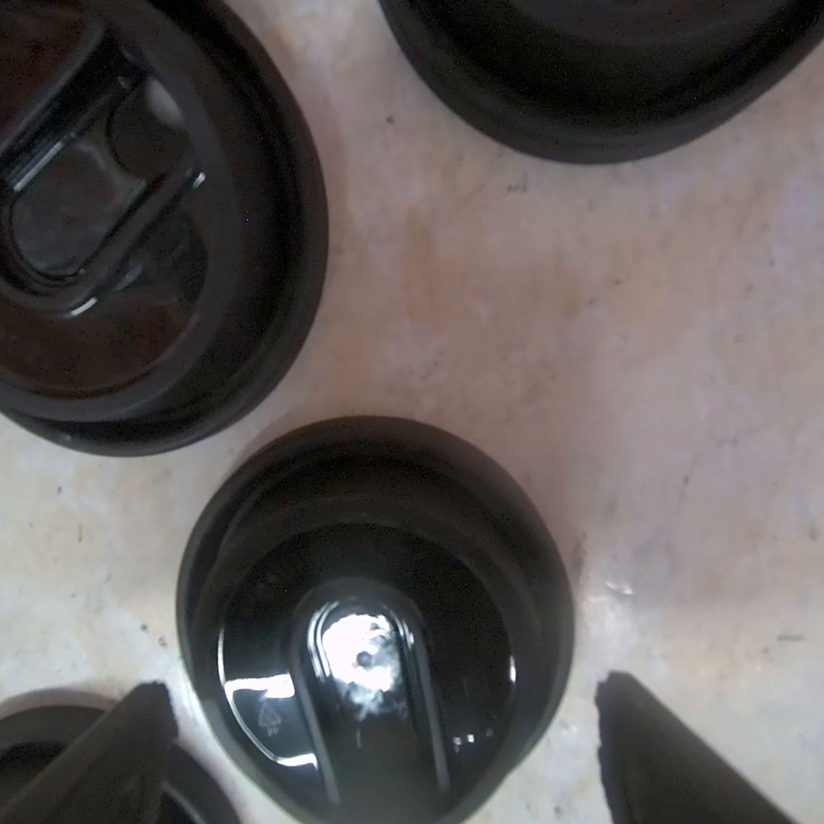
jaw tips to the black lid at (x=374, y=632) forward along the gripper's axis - 1.1 cm
